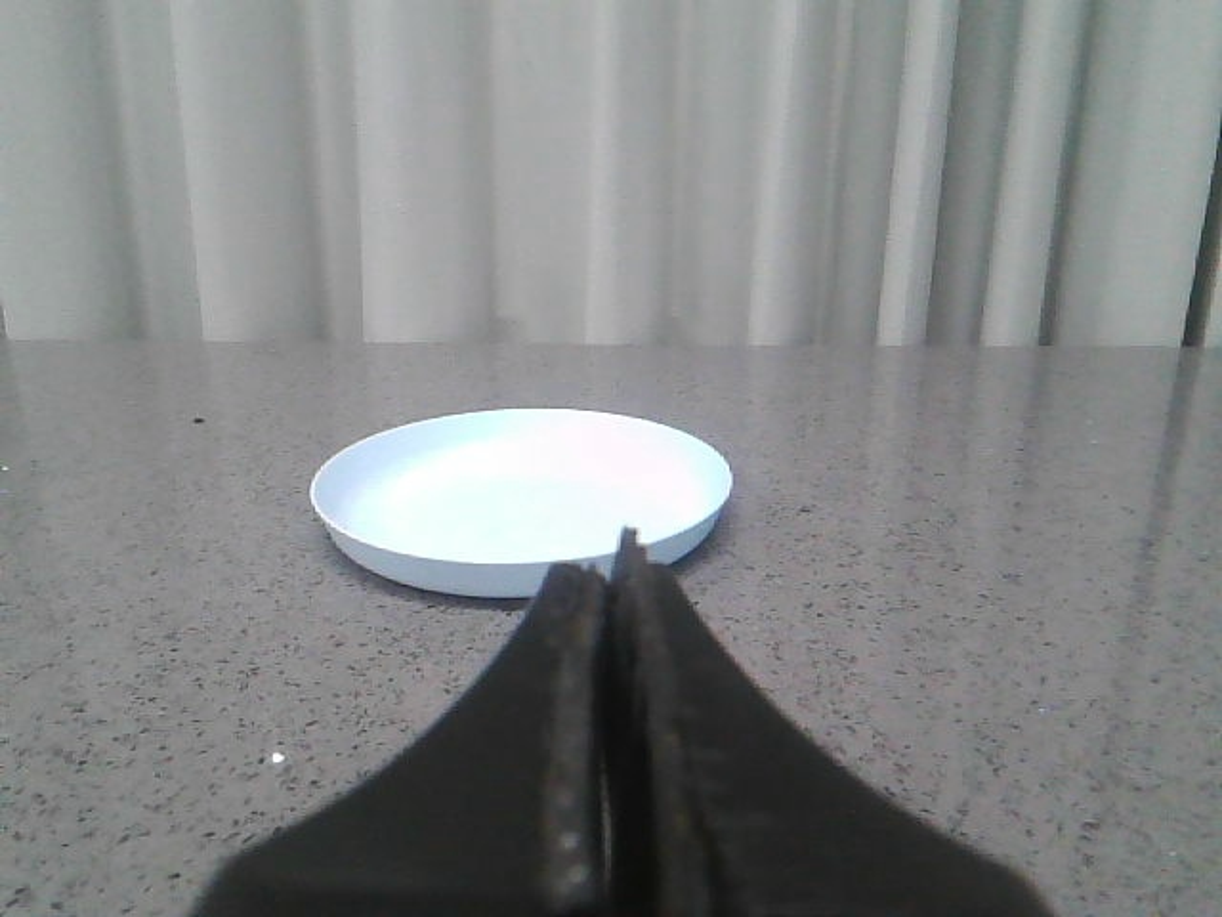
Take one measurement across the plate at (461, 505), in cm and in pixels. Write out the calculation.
Real size ≈ 17.2 cm
Edges: (314, 503), (722, 503)
Apparent size = 722 − 314 = 408 px
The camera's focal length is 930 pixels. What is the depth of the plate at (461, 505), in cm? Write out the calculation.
Depth = focal length × real size ÷ apparent size = 930 × 17.2 ÷ 408 = 39.2 cm
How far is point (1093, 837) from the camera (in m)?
0.233
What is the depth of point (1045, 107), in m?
0.706
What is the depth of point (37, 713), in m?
0.280
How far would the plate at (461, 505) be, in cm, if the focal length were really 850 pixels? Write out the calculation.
Depth = focal length × real size ÷ apparent size = 850 × 17.2 ÷ 408 = 35.8 cm
